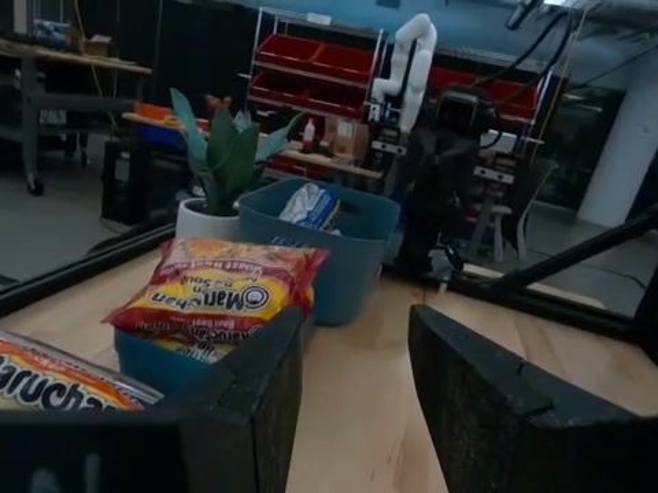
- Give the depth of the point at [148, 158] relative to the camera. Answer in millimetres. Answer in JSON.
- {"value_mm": 3102}
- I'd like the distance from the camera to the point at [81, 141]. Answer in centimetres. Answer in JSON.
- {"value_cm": 441.9}
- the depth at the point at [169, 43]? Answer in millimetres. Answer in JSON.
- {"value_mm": 4677}
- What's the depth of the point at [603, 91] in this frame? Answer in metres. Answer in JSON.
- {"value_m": 4.985}
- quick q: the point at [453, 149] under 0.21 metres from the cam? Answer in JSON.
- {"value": false}
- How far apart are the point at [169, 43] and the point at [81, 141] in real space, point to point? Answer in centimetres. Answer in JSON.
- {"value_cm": 139.0}
